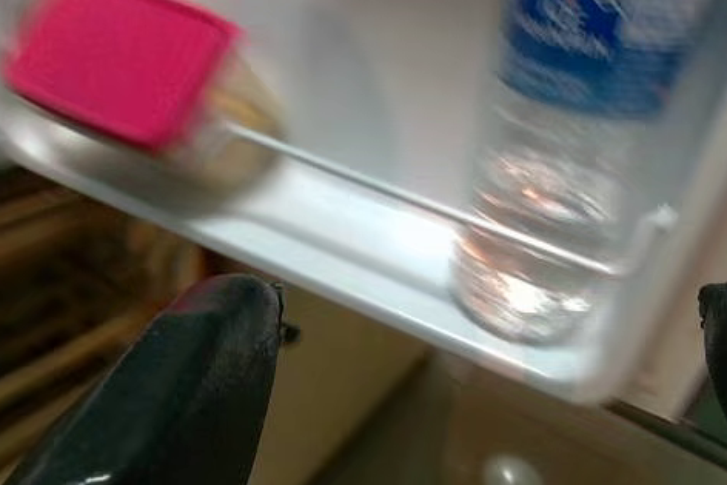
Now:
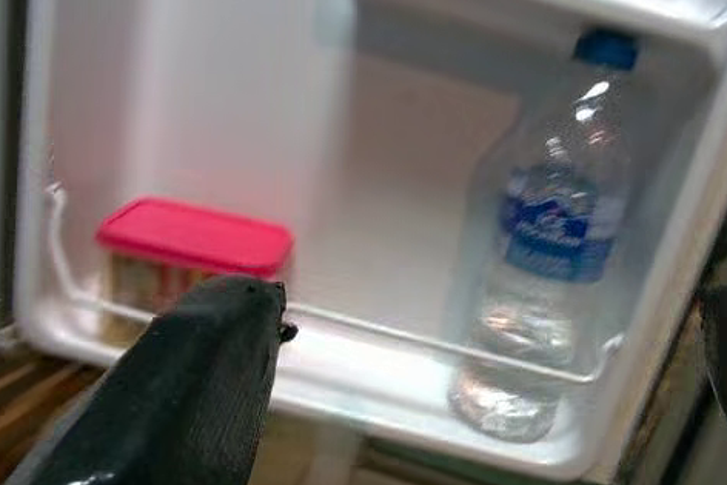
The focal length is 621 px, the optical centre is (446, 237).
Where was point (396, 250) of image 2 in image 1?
[400, 76]
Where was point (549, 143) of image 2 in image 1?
out of view
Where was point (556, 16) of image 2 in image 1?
out of view
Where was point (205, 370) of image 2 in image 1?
on the gripper
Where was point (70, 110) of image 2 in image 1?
out of view
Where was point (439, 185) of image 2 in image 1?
out of view
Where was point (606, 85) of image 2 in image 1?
out of view
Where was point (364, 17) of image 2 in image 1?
out of view
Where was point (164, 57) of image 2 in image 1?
out of view
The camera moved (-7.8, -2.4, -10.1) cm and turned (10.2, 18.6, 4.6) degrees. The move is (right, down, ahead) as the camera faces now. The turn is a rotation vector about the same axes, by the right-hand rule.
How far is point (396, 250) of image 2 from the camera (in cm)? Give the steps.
In image 1: (400, 76)
Lens distortion: small
With the camera's turn undone = (400, 76) rotated by (-10.2, -18.6, -4.6) degrees = (180, 195)
Disparity in x = 180 - 396 = -216 px
Pixels from centre = 180 - 446 = -266 px
Depth = (focal length * move right - pixels from centre * move ahead) / disparity = (621 * (-7.8) - (-266) * (-10.1)) / (-216) = (-4843.8 - 2686.6) / (-216) = -7530.4 / (-216) = 34.9 cm
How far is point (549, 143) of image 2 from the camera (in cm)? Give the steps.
In image 1: out of view, so can't triangulate
Estimated depth ≈ 28.6 cm
